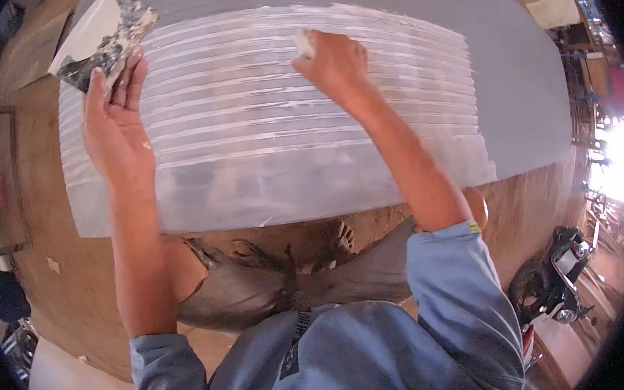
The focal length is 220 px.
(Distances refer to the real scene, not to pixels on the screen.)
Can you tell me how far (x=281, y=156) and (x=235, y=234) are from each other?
425mm

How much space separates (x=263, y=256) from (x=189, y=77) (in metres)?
0.568

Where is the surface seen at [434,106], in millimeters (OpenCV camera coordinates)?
(243, -169, 365)

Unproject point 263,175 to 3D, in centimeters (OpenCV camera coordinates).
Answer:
(-7.5, -3.0, 34.2)

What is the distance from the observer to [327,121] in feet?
1.108

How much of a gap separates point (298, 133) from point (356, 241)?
0.545 meters

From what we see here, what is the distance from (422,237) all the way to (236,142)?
30.3cm

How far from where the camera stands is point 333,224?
704 millimetres

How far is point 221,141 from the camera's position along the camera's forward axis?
0.310 meters

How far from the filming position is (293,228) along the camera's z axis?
68.9 centimetres

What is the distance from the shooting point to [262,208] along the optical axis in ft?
1.174

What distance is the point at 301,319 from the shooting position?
0.330 metres

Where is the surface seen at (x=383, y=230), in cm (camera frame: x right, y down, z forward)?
(26.4, 13.4, 78.6)

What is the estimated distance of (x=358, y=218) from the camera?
75.9cm

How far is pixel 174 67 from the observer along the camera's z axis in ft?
0.854

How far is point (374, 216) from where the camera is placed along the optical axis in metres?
0.771
